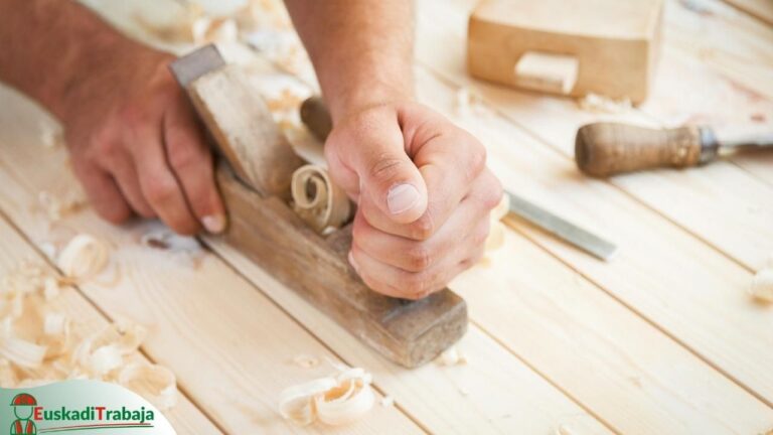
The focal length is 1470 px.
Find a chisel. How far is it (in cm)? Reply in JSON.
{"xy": [518, 205], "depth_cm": 98.0}
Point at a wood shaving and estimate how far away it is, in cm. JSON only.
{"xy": [329, 399], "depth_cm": 86.0}
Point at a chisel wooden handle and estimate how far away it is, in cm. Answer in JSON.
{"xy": [640, 148], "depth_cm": 98.5}
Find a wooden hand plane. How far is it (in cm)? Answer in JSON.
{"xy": [288, 233], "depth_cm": 90.4}
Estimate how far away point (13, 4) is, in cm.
106.5
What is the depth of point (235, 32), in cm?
115.6
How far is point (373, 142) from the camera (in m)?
0.829
